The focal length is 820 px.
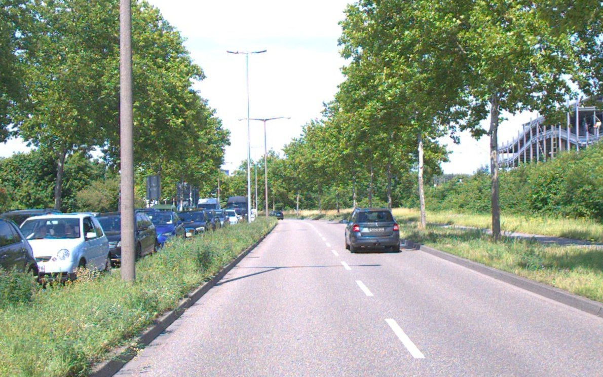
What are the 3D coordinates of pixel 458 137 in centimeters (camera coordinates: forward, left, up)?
(4254, -821, 256)

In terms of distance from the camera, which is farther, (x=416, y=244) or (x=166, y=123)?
(x=166, y=123)

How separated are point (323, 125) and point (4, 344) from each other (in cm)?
6475

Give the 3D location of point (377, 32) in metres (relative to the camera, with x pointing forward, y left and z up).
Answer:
(25.80, -2.40, 4.68)

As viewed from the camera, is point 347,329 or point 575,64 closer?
point 347,329

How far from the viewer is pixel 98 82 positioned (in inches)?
1589

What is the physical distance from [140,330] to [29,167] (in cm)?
5694

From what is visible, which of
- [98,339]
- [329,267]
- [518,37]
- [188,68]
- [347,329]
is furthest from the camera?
[188,68]

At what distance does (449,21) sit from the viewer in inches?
934

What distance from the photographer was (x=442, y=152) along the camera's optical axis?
183 feet

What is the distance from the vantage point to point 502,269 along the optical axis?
17293mm

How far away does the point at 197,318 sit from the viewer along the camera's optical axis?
1122 cm

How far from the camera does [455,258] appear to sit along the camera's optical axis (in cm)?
2226

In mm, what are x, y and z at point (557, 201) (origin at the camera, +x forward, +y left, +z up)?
(50492, -15911, -768)

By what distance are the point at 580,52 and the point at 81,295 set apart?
19.5 meters

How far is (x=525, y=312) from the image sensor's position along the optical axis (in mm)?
11300

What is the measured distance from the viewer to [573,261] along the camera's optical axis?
1720 cm

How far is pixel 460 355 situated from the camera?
8348mm

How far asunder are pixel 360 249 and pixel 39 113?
1788cm

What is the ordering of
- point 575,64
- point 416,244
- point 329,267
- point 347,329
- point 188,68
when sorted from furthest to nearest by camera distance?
point 188,68
point 416,244
point 575,64
point 329,267
point 347,329

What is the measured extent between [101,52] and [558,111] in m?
26.0

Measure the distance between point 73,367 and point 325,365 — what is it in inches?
94.4

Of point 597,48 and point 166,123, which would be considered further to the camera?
point 166,123
